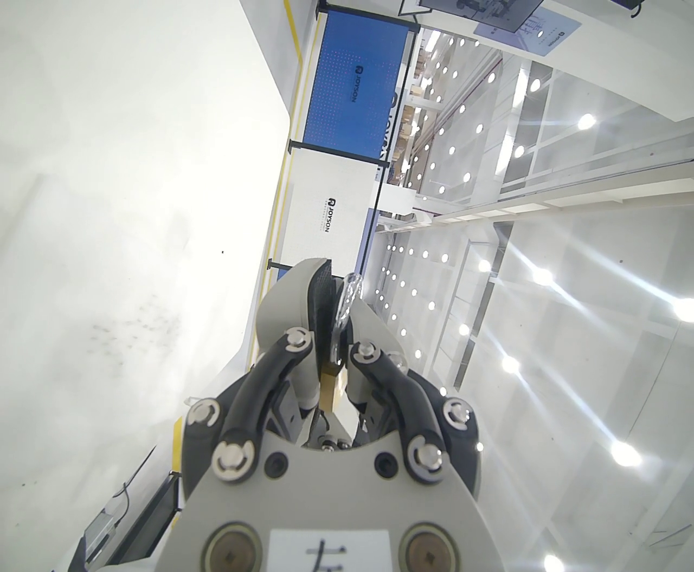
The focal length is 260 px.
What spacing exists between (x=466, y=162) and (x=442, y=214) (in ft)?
3.89

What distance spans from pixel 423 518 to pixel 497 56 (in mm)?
6764

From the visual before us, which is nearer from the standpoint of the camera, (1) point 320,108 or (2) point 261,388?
(2) point 261,388

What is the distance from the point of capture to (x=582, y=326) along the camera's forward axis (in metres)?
3.40

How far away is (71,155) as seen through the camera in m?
0.15

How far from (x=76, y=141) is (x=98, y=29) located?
0.240 feet

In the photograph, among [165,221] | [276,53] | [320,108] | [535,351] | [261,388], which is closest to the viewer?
[261,388]

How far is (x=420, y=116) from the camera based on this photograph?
21.272 feet

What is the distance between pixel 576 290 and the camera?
11.642 feet

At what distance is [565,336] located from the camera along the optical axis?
358.6cm

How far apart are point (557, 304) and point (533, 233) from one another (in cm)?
128.5

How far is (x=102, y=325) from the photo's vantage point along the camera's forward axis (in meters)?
0.21

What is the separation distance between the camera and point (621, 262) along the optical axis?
3111 mm

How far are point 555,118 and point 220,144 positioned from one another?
17.972 feet

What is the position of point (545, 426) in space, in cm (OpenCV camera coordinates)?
(305.1, 207.2, 360.8)

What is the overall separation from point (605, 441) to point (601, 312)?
1623 millimetres

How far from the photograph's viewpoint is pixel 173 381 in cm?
35.8

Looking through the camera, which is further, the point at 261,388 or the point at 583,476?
the point at 583,476

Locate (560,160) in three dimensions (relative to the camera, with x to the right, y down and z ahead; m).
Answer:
(3.345, -1.879, 3.672)

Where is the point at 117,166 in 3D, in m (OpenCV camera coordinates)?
(-0.172, -0.093, 0.192)

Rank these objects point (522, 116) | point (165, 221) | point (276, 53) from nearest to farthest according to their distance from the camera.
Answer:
1. point (165, 221)
2. point (276, 53)
3. point (522, 116)

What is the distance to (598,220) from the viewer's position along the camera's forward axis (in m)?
3.39

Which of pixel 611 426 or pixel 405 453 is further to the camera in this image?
pixel 611 426
